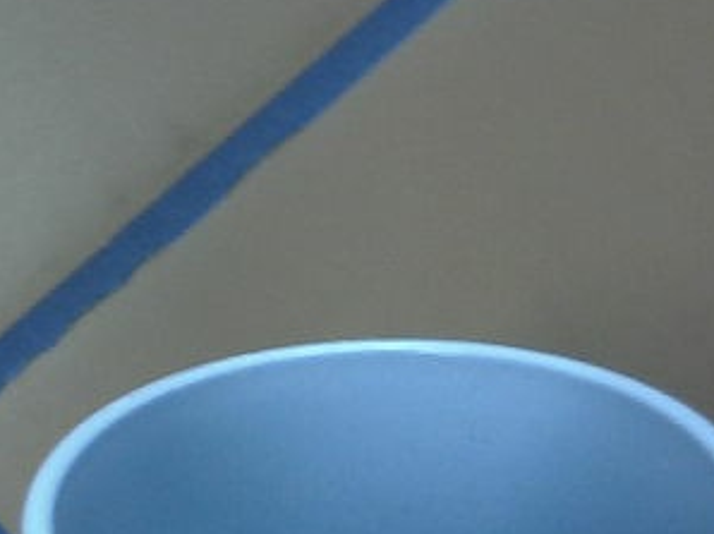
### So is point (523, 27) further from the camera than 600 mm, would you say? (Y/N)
N

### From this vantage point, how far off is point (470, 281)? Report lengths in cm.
Approx. 25.2 cm

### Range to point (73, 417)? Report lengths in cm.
Approx. 24.5 cm

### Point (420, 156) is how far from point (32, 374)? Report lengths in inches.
Approx. 3.9 in

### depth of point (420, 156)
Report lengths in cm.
Approx. 25.1 cm

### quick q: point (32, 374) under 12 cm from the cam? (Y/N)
N

